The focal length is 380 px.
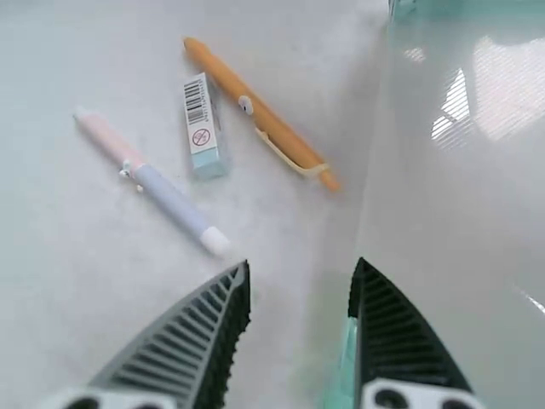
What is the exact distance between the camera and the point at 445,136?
0.612 ft

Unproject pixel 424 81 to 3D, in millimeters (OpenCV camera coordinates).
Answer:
(77, -64, 199)

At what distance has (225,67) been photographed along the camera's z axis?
22.8 cm

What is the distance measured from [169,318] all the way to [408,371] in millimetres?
59

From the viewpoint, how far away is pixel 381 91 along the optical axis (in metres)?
0.20

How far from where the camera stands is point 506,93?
0.18 m

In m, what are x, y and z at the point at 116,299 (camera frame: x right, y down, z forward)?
(-0.081, 0.048, 0.199)

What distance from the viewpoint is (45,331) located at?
20.3 cm

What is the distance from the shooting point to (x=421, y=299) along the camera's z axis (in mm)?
168

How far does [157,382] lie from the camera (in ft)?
0.27

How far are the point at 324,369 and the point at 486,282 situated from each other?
0.256ft

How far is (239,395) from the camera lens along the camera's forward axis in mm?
173

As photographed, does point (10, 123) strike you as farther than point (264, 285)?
Yes

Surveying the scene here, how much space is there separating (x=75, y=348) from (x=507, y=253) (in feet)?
0.68

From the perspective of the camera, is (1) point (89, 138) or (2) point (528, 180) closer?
(2) point (528, 180)

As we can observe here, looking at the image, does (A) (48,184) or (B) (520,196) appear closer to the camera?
(B) (520,196)

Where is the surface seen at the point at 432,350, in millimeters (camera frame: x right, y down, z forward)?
(36, 33, 88)

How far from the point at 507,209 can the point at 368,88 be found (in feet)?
0.30

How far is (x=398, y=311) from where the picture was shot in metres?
0.10

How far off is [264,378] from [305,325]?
3.0 centimetres

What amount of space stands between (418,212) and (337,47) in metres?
0.11
